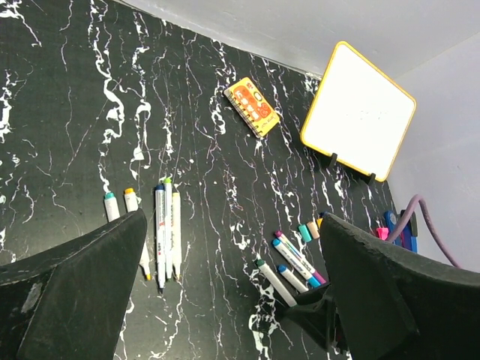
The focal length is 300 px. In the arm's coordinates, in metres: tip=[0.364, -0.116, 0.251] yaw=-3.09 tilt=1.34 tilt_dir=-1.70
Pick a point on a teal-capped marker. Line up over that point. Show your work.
Teal-capped marker: pixel (304, 232)
Where the gripper would land: (105, 267)
Error right in the picture ≈ 0.322 m
Error up in the picture ≈ 0.087 m
Picture right, in the arm's axes = (cos(yaw), sin(yaw)) = (cos(-3.09), sin(-3.09)) = (-0.999, -0.052)
Picture up, in the arm's axes = (-sin(yaw), cos(yaw)) = (0.052, -0.999)
Move = error right · picture right + error up · picture up = 0.322 · (-0.999, -0.052) + 0.087 · (0.052, -0.999) = (-0.317, -0.104) m
Target = tip + move = (0.364, -0.116) + (-0.317, -0.104) = (0.047, -0.220) m
Length of the move = √((-0.317)² + (-0.104)²) = 0.334 m
Lined up already (within 0.02 m)? 0.334 ≥ 0.02, so no
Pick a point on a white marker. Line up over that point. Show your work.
White marker: pixel (130, 196)
Where the gripper would land: (105, 267)
Error right in the picture ≈ 0.013 m
Error up in the picture ≈ 0.083 m
Picture right, in the arm's axes = (cos(yaw), sin(yaw)) = (cos(-3.09), sin(-3.09)) = (-0.999, -0.052)
Picture up, in the arm's axes = (-sin(yaw), cos(yaw)) = (0.052, -0.999)
Move = error right · picture right + error up · picture up = 0.013 · (-0.999, -0.052) + 0.083 · (0.052, -0.999) = (-0.009, -0.084) m
Target = tip + move = (0.364, -0.116) + (-0.009, -0.084) = (0.355, -0.200) m
Length of the move = √((-0.009)² + (-0.084)²) = 0.084 m
Lined up already (within 0.02 m)? 0.084 ≥ 0.02, so no
